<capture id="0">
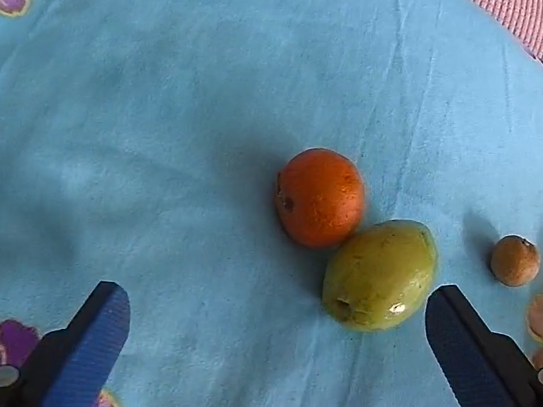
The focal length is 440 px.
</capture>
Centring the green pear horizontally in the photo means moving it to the left.
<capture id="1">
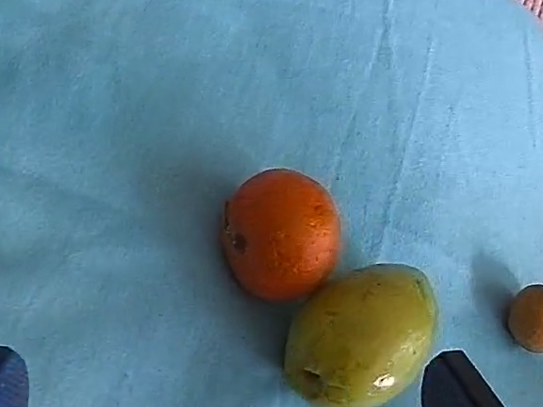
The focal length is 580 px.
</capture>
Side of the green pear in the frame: right.
